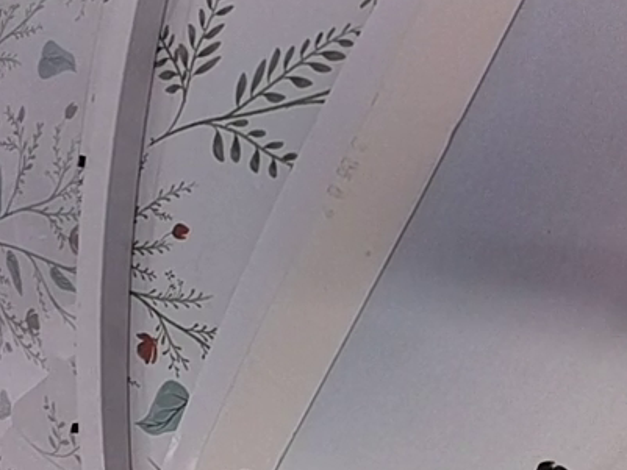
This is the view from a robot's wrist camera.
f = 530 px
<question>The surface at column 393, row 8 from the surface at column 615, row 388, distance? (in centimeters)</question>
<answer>A string stretched from the surface at column 393, row 8 to the surface at column 615, row 388 would measure 12cm.</answer>
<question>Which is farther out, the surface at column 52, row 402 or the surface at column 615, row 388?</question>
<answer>Looking at the surface at column 52, row 402 and the surface at column 615, row 388, the one further back is the surface at column 52, row 402.</answer>
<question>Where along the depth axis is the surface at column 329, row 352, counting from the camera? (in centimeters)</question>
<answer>Seen from the camera, the surface at column 329, row 352 lies at a depth of 15cm.</answer>
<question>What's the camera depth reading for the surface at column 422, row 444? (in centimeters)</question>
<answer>The camera is separated from the surface at column 422, row 444 by 14cm.</answer>
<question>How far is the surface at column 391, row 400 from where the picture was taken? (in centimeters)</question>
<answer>The surface at column 391, row 400 sits 15cm from the camera.</answer>
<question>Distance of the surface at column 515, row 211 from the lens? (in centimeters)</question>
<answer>The surface at column 515, row 211 has a depth from the camera of 13cm.</answer>
